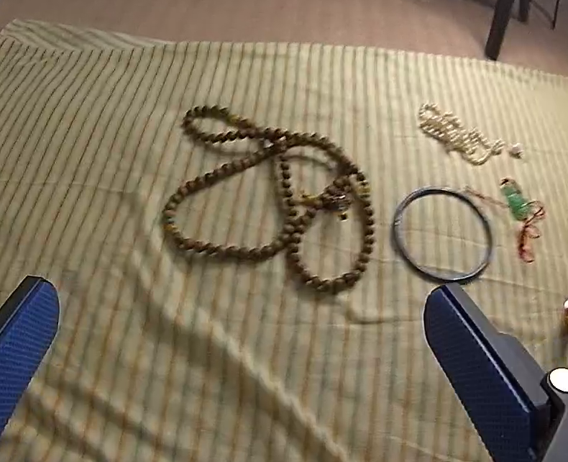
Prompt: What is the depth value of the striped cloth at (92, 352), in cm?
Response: approx. 22 cm

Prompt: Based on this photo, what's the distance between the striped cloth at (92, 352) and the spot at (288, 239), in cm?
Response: approx. 13 cm

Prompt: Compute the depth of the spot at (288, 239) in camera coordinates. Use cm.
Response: approx. 26 cm

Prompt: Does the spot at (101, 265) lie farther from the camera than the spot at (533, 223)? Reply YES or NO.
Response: NO

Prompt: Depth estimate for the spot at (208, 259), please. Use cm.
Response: approx. 25 cm

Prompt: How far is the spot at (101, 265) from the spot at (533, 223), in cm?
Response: approx. 29 cm

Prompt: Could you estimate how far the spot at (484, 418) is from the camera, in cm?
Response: approx. 8 cm

